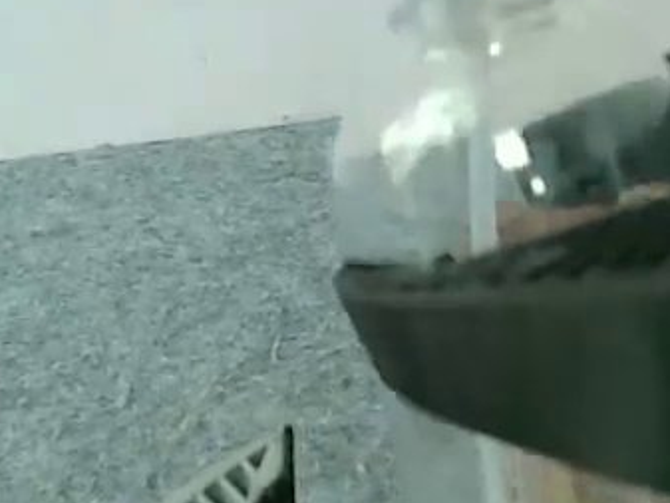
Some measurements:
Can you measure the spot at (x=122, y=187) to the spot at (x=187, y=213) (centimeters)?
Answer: 4.6 cm
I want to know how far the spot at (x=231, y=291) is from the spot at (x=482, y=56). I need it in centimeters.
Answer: 34.8 cm
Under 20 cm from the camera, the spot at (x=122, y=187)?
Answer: no
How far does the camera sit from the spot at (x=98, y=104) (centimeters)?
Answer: 56.8 cm
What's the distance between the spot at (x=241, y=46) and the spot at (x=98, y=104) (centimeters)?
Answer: 9.5 cm
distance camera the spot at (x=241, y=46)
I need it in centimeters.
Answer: 56.6 cm
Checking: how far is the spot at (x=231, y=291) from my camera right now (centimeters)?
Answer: 43.8 cm
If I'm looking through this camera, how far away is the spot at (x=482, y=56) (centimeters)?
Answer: 9.8 cm
